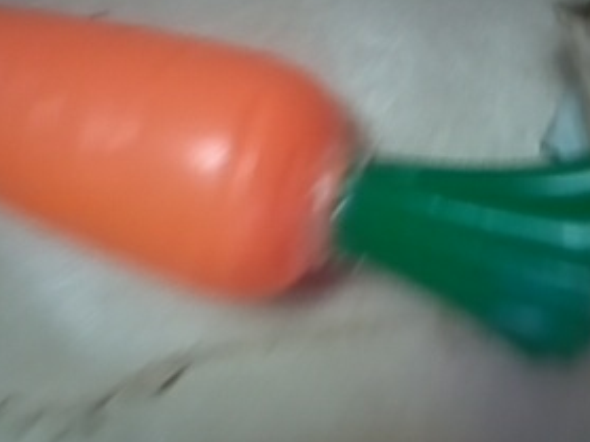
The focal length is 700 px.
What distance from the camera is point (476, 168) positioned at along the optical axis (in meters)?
0.085

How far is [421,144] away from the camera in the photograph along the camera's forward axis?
3.70 inches

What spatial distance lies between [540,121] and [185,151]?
0.149 feet

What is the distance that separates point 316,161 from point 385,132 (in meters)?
0.018

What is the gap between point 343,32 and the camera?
9.7cm

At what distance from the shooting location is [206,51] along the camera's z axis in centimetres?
8.9

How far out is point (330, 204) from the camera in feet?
0.272

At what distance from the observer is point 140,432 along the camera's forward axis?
102 millimetres

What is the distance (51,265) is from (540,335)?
7.1 centimetres

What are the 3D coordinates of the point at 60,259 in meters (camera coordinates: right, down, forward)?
(-0.035, 0.006, 0.107)

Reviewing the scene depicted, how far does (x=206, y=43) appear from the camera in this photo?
91mm

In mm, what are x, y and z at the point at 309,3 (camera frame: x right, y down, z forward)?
(2, -30, 99)

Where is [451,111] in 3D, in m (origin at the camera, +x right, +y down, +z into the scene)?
(0.021, -0.015, 0.093)

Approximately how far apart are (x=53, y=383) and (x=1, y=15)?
51 mm

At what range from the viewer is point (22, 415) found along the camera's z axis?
0.107m

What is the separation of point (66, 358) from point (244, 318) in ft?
0.092

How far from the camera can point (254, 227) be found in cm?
8.0

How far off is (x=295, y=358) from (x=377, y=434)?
0.052ft
